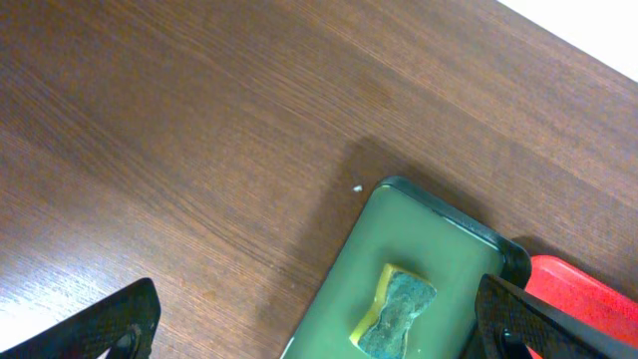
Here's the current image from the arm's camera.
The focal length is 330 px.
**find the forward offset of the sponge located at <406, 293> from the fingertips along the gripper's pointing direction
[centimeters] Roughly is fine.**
18

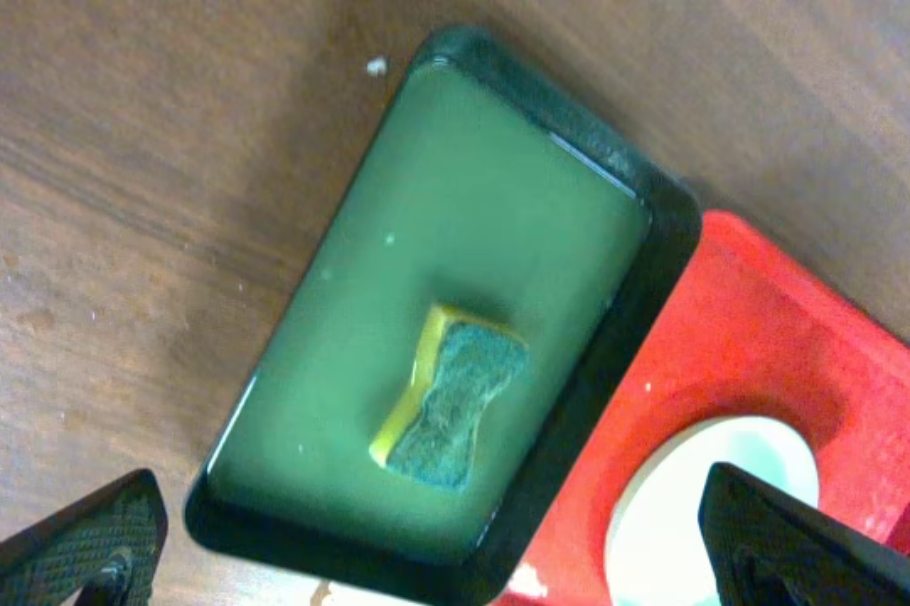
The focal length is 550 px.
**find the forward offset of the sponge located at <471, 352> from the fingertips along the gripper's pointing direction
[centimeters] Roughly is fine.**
18

